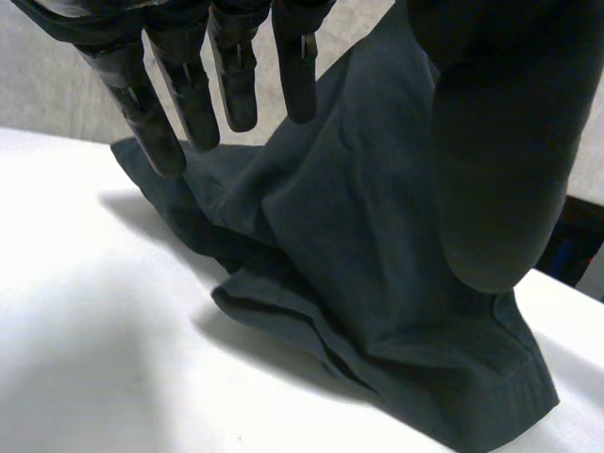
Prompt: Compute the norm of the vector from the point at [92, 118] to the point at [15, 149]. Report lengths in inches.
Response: ~6.2in

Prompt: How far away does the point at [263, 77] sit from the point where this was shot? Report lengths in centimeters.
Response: ~72.6cm

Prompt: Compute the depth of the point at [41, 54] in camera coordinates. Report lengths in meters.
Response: ~0.543m

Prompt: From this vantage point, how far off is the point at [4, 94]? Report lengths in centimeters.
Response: ~54.2cm

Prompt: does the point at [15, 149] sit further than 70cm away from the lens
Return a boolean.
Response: False

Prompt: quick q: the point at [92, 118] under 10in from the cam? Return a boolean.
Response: False

